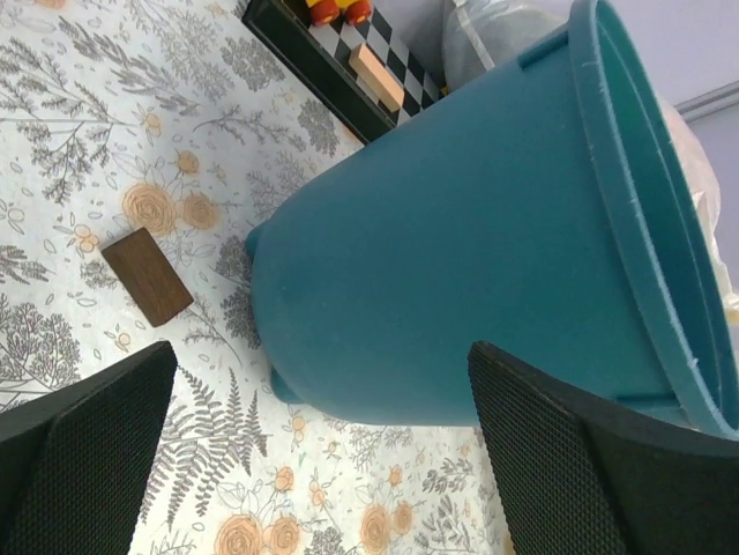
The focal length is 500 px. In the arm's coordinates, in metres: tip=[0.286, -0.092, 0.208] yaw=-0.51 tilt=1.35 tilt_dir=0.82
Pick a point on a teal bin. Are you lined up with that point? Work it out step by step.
Teal bin: at (499, 230)
Where the gripper would land, going straight down: (69, 404)
Error right in the image ~ 0.091 m
Error up in the image ~ 0.066 m
Image right, in the arm's axes = (cos(yaw), sin(yaw)) = (cos(-0.51), sin(-0.51)) = (0.873, -0.488)
Image up, in the arm's axes = (-sin(yaw), cos(yaw)) = (0.488, 0.873)
Move = error right * image right + error up * image up = 0.091 * (0.873, -0.488) + 0.066 * (0.488, 0.873) = (0.112, 0.013) m
New position = tip + move = (0.286, -0.092) + (0.112, 0.013) = (0.398, -0.079) m
Distance to move = sqrt(0.112**2 + 0.013**2) = 0.113 m
Lined up (within 0.02 m)? 0.113 >= 0.02, so no
